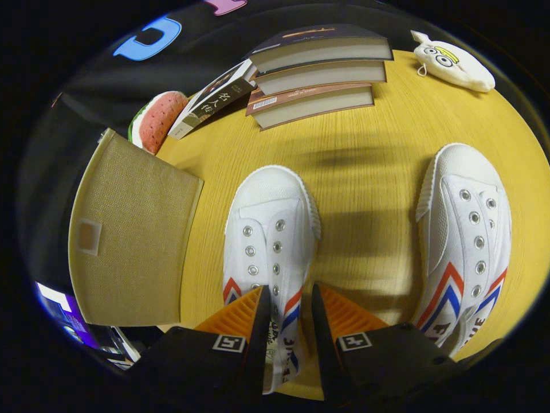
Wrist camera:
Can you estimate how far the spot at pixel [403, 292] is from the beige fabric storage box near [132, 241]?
It's about 30.0 cm.
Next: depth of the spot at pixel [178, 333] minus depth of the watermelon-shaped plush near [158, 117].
Something like -35.8 cm.
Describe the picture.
A gripper with orange fingertips reaches over a wooden table holding a pair of white lace-up shoes, some books, a beige fabric box, a watermelon-patterned item and a white pouch with a cartoon face.
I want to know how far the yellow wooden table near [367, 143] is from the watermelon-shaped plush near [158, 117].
56.0 cm
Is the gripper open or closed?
The gripper is open.
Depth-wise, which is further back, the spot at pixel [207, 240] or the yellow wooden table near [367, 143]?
The spot at pixel [207, 240] is farther.
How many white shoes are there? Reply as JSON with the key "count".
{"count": 2}
